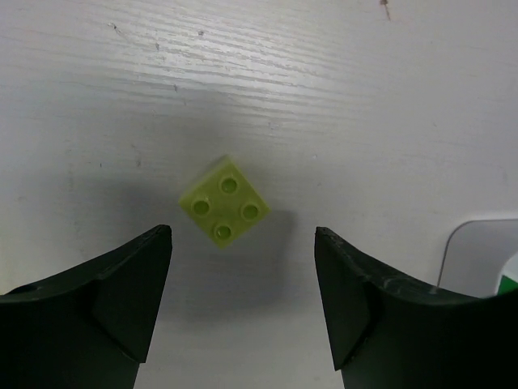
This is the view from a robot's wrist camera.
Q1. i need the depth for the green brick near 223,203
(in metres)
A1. 0.149 m.

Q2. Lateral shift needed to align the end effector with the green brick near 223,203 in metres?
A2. Left by 0.008 m.

